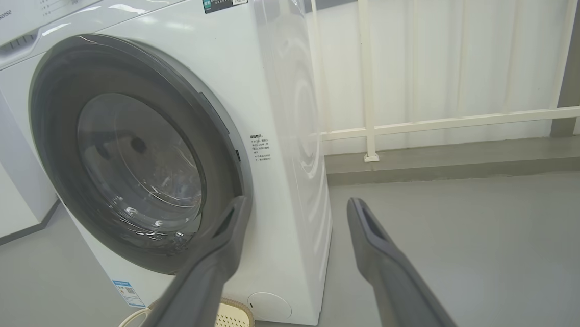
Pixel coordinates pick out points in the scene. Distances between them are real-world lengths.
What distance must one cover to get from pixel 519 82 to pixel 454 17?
37.2cm

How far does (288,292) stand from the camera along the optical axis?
521 mm

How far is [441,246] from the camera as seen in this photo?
0.71 metres

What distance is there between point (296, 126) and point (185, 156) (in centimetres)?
21.9

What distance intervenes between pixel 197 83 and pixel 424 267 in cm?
69.4

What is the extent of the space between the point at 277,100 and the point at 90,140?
40.1 centimetres

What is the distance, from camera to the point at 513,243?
2.162 ft

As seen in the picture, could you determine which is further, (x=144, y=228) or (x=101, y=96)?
(x=144, y=228)

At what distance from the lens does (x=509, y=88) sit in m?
0.97

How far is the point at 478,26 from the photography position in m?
0.93

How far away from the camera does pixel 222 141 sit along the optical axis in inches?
15.06

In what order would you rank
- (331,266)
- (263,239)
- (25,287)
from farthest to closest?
1. (25,287)
2. (331,266)
3. (263,239)

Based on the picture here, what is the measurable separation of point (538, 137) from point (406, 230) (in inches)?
30.88

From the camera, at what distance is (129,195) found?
0.57 metres

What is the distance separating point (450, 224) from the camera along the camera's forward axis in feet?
2.58

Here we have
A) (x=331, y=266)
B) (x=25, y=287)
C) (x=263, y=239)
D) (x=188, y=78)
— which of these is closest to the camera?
(x=188, y=78)

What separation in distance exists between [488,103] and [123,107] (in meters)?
1.28

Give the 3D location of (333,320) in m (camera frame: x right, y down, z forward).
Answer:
(0.100, 0.362, 0.573)

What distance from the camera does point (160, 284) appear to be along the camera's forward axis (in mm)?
618

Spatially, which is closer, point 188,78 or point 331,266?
point 188,78

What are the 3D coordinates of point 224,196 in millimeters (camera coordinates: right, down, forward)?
(-109, 54, 410)

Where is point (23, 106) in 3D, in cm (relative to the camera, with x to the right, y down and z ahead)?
(-55.2, -11.9, 48.8)

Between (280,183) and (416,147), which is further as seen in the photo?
(416,147)
